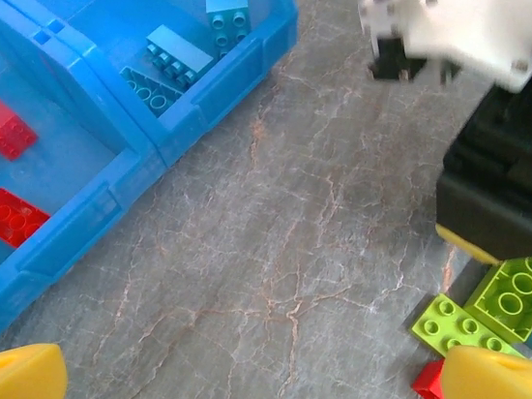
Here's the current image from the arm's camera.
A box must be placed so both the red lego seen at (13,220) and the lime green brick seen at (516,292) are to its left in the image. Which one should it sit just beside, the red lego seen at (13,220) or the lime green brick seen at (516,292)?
the lime green brick

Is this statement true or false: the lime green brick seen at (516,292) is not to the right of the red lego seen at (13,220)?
false

